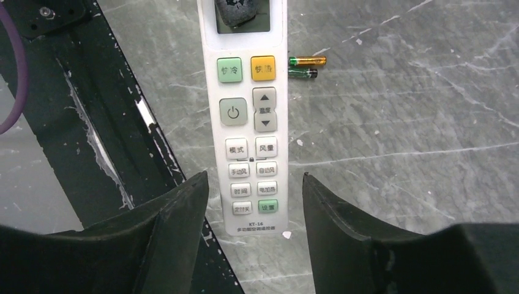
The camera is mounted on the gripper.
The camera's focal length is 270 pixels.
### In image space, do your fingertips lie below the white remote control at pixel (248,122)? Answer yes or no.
Yes.

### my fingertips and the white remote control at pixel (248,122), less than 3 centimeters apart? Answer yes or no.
No.

